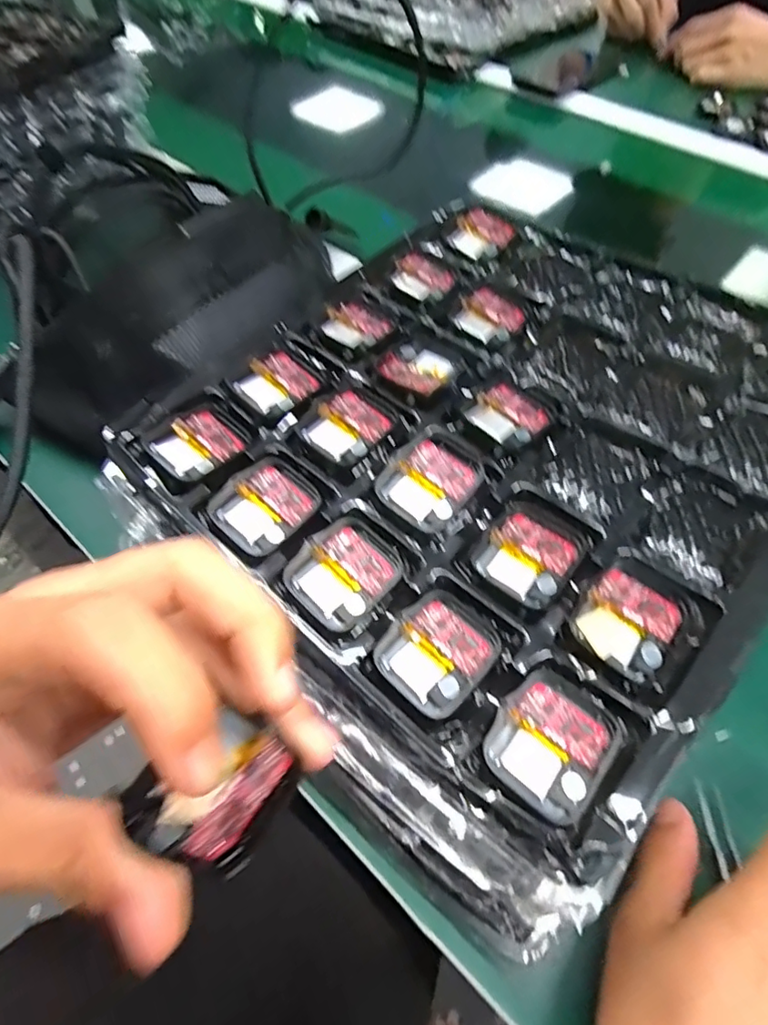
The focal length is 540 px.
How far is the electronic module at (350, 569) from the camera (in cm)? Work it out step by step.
Endpoints: (374, 535), (310, 614)
Physical size ≈ 4.3 cm
Size in pixels = √((374 - 310)² + (614 - 535)²) = 102 px
Distance from the camera = focal length × physical size / size in pixels = 540 × 4.3 / 102 = 22.8 cm
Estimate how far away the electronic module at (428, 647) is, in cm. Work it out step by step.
Endpoints: (475, 613), (402, 697)
Physical size ≈ 4.3 cm
Size in pixels = √((475 - 402)² + (697 - 613)²) = 111 px
Distance from the camera = focal length × physical size / size in pixels = 540 × 4.3 / 111 = 20.9 cm
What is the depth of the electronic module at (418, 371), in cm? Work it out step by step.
Endpoints: (386, 351), (449, 387)
Physical size ≈ 3.8 cm
Size in pixels = √((449 - 386)² + (387 - 351)²) = 73 px
Distance from the camera = focal length × physical size / size in pixels = 540 × 3.8 / 73 = 28.1 cm
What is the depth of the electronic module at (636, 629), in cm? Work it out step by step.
Endpoints: (586, 588), (685, 662)
Physical size ≈ 4.7 cm
Size in pixels = √((685 - 586)² + (662 - 588)²) = 124 px
Distance from the camera = focal length × physical size / size in pixels = 540 × 4.7 / 124 = 20.5 cm
